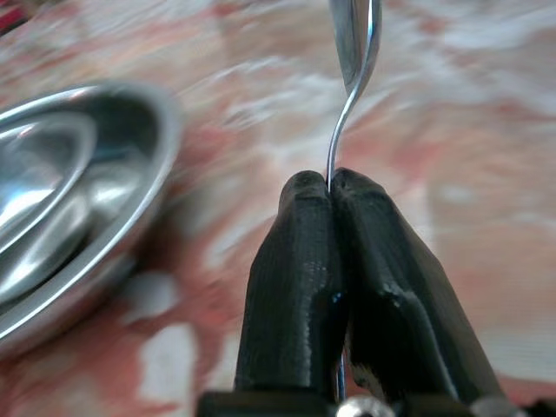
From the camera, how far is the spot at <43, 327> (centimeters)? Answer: 10.4 centimeters
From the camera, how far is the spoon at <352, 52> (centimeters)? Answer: 12.0 centimeters
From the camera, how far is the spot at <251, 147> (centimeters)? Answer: 19.2 centimeters
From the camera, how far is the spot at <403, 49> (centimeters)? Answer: 22.9 centimeters
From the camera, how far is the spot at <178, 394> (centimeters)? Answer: 10.7 centimeters
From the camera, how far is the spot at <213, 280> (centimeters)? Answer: 13.4 centimeters
